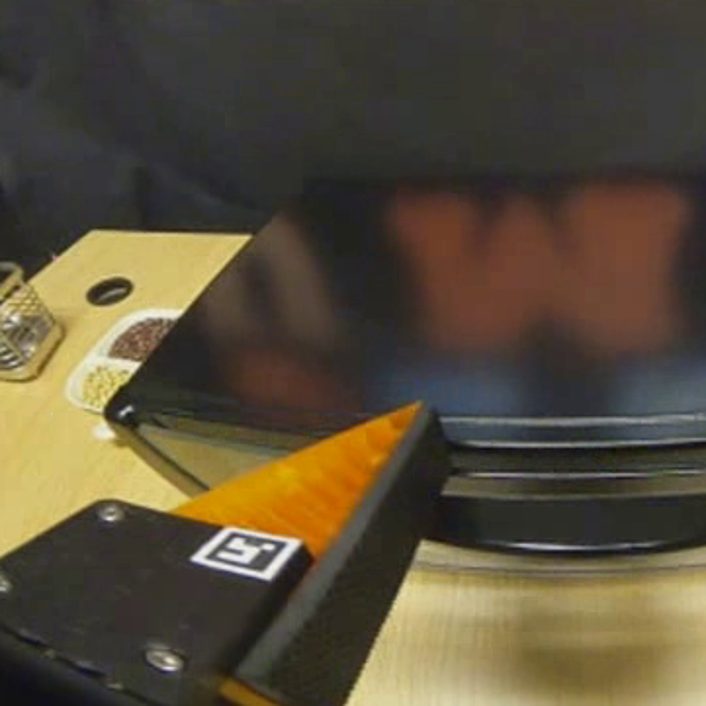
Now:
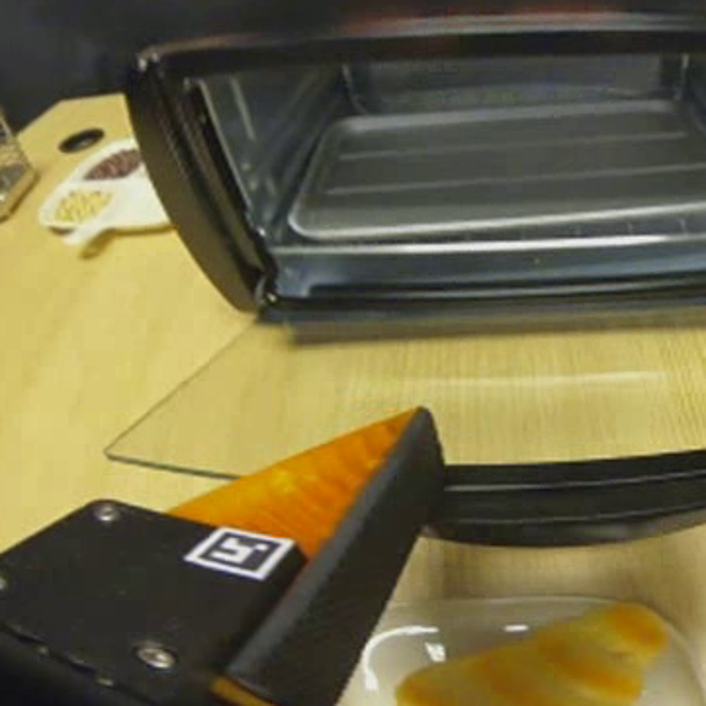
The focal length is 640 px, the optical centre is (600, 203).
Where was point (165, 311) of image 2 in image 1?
hidden
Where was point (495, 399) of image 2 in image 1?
[540, 668]
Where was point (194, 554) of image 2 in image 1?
on the gripper
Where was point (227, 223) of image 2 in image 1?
hidden
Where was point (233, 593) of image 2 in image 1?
on the gripper
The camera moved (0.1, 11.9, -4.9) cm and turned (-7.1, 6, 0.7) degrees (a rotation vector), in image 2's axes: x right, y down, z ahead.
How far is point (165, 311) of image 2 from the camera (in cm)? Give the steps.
In image 1: hidden, so can't triangulate
Depth by eye ~ 33.3 cm
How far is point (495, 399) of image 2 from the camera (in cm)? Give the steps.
In image 1: (540, 668)
Lens distortion: too large to triangulate
Depth by eye ~ 30.9 cm
